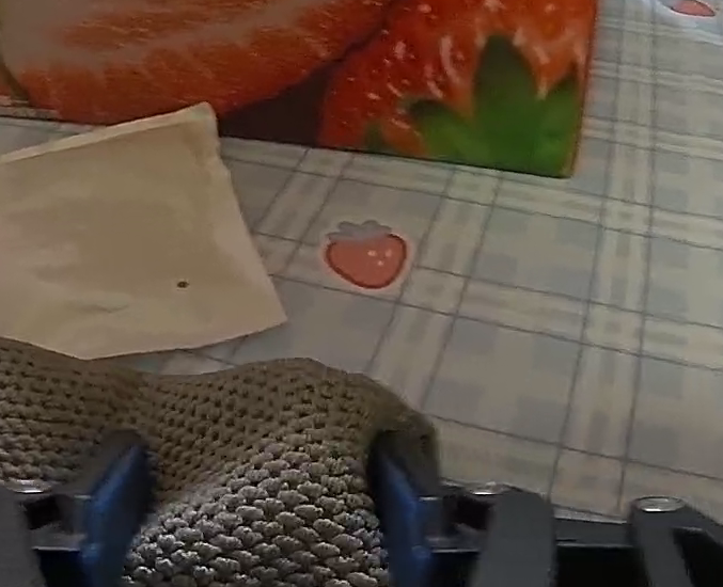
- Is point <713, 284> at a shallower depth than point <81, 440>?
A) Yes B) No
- B)
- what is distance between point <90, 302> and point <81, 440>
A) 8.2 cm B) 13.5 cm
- A)
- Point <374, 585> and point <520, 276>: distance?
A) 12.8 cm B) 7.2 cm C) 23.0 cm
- A)
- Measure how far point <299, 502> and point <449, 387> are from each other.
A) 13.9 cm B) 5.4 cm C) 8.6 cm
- C)
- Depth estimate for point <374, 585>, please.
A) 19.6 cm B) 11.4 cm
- B)
